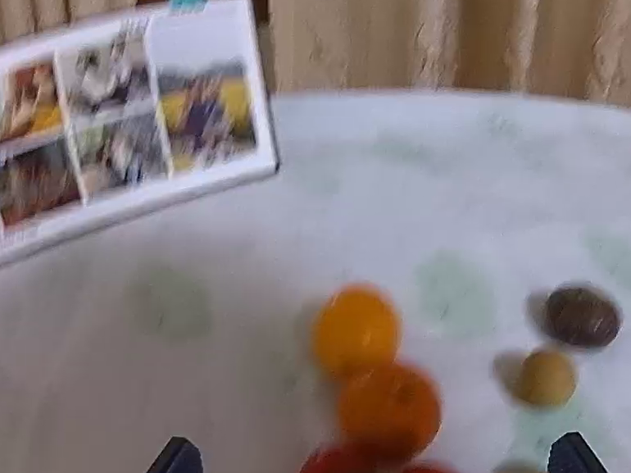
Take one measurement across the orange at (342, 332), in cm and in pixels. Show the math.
Physical size ≈ 3.8 cm
Endpoints: (312, 342), (397, 315)
Size in the image = √((397 − 312)² + (342 − 315)²) = 89 px
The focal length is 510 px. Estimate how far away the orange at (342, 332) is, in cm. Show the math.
Distance = focal length × physical size ÷ size in the image = 510 × 3.8 ÷ 89 = 21.8 cm
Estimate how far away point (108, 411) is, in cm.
19.8
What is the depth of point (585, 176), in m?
0.390
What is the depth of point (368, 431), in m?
0.175
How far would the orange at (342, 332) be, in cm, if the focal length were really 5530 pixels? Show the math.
Distance = focal length × physical size ÷ size in the image = 5530 × 3.8 ÷ 89 = 236.1 cm
